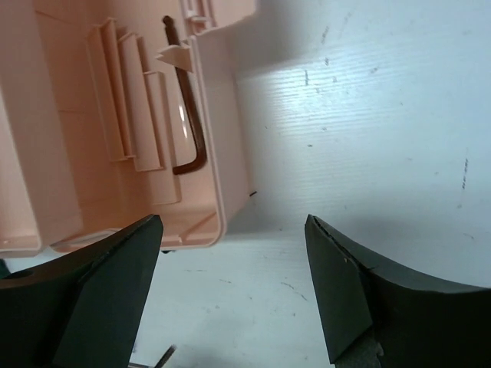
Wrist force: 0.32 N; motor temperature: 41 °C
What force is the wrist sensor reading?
0.32 N
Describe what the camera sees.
Two dark gripper fingers reach over a scuffed, pale surface beside a pinkish plastic container with raised ridges and a thin, dark, hooked piece inside.
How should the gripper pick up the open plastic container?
Pinch one of its thin side walls gently.
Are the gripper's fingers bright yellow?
No, they're black.
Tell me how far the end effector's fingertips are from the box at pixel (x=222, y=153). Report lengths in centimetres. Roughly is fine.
Approximately 12 centimetres.
